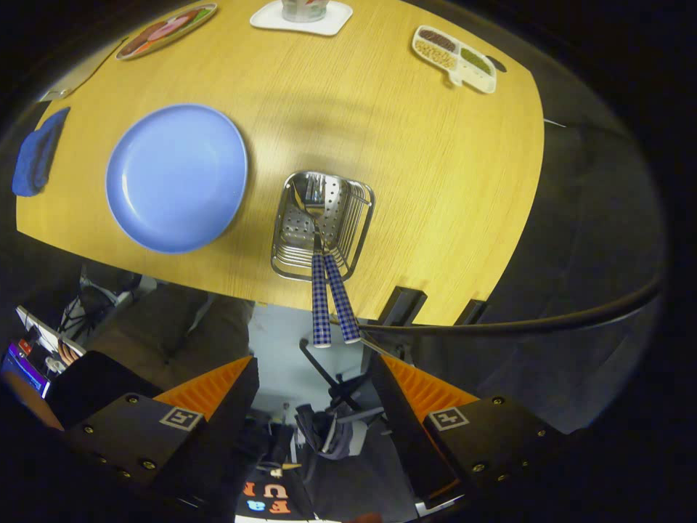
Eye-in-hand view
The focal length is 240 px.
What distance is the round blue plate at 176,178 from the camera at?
About 9.2 inches
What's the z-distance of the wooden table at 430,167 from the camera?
About 11.7 inches
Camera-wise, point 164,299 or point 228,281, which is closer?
Point 228,281
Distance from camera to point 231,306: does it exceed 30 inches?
No
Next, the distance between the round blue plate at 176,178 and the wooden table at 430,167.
About 13.6 inches
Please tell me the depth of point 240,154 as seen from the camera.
About 9.2 inches
